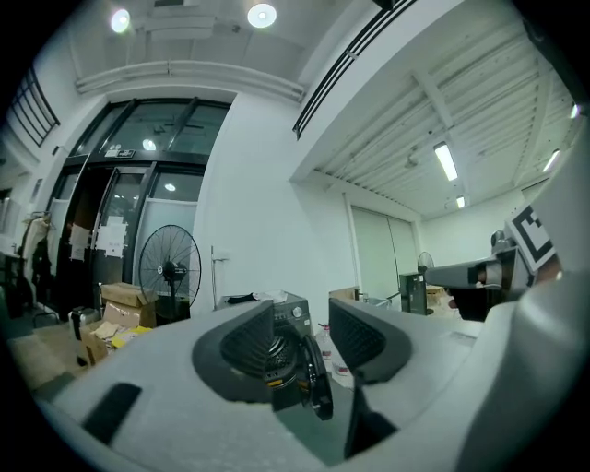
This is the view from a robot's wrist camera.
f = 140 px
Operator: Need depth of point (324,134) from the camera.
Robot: 1.26 metres
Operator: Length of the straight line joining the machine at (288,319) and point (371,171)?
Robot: 2.55 metres
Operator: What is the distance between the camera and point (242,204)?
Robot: 1.61 metres
